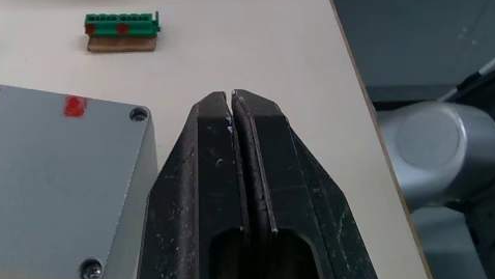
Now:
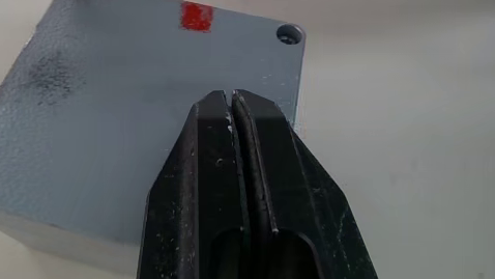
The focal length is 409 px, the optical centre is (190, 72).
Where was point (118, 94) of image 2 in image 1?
[14, 168]
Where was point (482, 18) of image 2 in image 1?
[338, 76]
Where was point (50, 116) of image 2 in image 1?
out of view
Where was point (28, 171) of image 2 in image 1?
out of view
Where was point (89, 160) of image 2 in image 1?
out of view
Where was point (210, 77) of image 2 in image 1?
[79, 151]
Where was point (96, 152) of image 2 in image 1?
out of view
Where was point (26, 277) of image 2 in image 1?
out of view
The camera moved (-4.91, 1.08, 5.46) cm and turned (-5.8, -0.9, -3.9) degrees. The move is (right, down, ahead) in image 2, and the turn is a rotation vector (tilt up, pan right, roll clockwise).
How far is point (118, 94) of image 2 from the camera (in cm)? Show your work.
Match in image 1: (14, 168)
Lens distortion: small
Without the rotation = (14, 168) rotated by (5.8, 0.9, 3.9) degrees = (20, 113)
Parallax in x = 20 - 118 = -98 px
Pixels from centre = 20 - 190 = -170 px
Depth = (focal length * move right - pixels from centre * move ahead) / parallax = (409 * (-4.91) - (-170) * 5.46) / (-98) = (-2008.19 - (-928.2)) / (-98) = -1079.99 / (-98) = 11.0 cm
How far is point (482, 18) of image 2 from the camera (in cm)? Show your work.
Match in image 1: (338, 76)
Lens distortion: small
Without the rotation = (338, 76) rotated by (5.8, 0.9, 3.9) degrees = (347, 45)
Parallax in x = 347 - 482 = -135 px
Pixels from centre = 347 - 190 = 157 px
Depth = (focal length * move right - pixels from centre * move ahead) / parallax = (409 * (-4.91) - 157 * 5.46) / (-135) = (-2008.19 - 857.22) / (-135) = -2865.41 / (-135) = 21.2 cm
